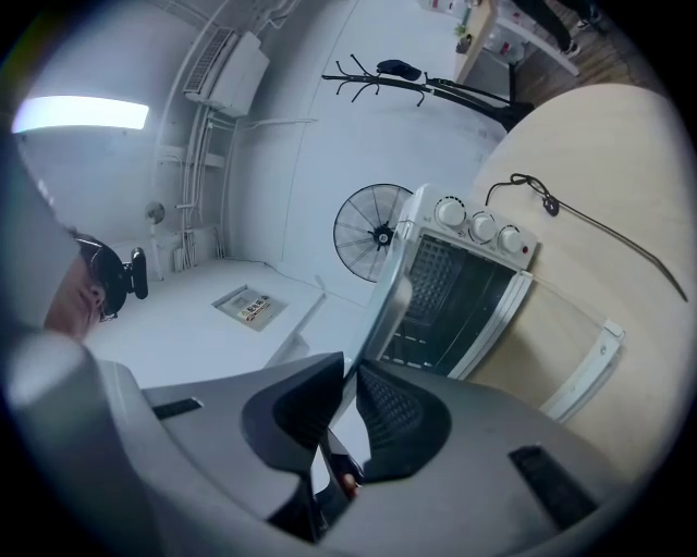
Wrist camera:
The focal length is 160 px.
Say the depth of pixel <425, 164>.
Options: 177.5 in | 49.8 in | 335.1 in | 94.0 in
49.8 in
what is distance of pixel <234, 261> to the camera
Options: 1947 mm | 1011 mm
1947 mm
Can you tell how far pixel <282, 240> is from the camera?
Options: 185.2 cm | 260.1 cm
185.2 cm
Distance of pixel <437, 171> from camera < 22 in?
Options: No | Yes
No
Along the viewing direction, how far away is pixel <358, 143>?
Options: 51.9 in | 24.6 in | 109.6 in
51.9 in
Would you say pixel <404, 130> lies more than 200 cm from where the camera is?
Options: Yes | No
No
